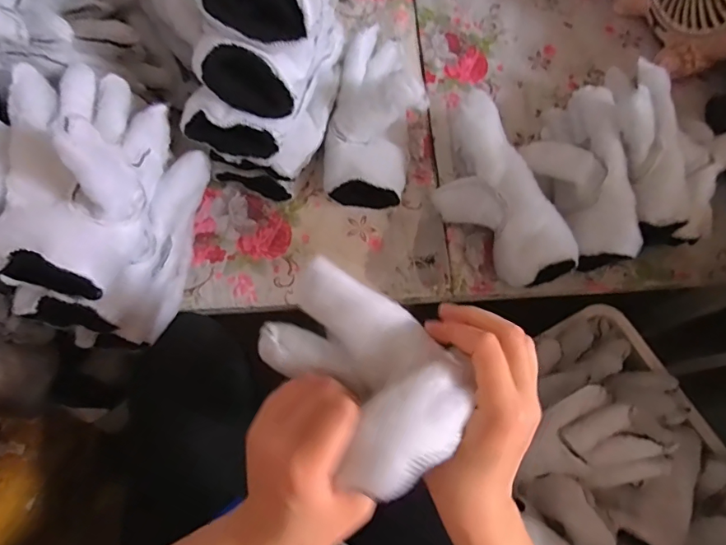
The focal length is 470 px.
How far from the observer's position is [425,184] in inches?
24.68

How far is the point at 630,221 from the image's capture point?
51.1 cm

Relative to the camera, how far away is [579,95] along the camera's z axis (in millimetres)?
582

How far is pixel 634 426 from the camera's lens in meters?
0.517

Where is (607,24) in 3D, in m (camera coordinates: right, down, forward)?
(0.380, -0.386, 0.727)

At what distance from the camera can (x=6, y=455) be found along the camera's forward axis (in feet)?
1.627

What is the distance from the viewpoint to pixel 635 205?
519 mm

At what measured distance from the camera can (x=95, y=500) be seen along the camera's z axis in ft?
2.132

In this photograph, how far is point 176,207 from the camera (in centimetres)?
50.5

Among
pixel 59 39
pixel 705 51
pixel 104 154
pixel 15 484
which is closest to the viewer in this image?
pixel 104 154

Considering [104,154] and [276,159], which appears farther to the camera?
[276,159]

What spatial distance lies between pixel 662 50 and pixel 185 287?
0.745 m

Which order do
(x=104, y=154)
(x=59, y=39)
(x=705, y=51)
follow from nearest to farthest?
(x=104, y=154), (x=59, y=39), (x=705, y=51)

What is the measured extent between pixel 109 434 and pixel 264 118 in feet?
1.623

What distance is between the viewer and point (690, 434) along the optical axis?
578 millimetres

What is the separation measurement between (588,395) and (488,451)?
329 mm

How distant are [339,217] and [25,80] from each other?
34.6 cm

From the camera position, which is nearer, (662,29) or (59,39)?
(59,39)

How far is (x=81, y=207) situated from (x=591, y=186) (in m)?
0.535

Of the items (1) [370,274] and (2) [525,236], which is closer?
(2) [525,236]

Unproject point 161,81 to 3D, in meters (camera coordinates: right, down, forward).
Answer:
(-0.251, -0.238, 0.582)

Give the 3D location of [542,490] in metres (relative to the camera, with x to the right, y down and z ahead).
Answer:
(0.222, 0.270, 0.579)

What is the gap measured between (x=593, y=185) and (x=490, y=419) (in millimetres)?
385
